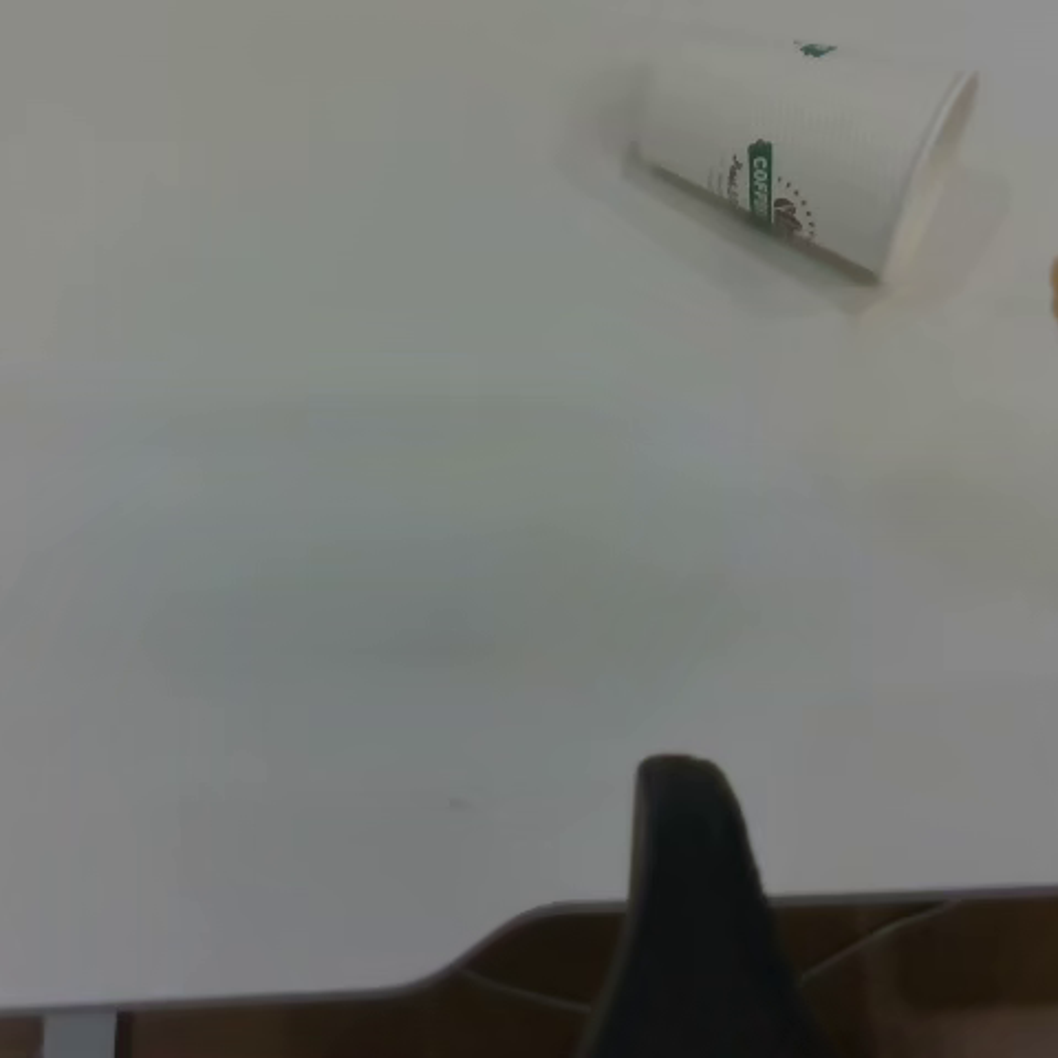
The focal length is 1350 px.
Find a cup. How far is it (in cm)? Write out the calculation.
Location: (829, 142)
Endpoints: (779, 235), (820, 43)
Apparent size = √((820 - 779)² + (235 - 43)²) = 196 px
Actual size ≈ 7.6 cm
Depth = focal length · actual size / apparent size = 1350 · 7.6 / 196 = 52.3 cm
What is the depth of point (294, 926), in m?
0.46
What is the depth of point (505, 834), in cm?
47.4
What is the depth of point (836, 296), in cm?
57.6
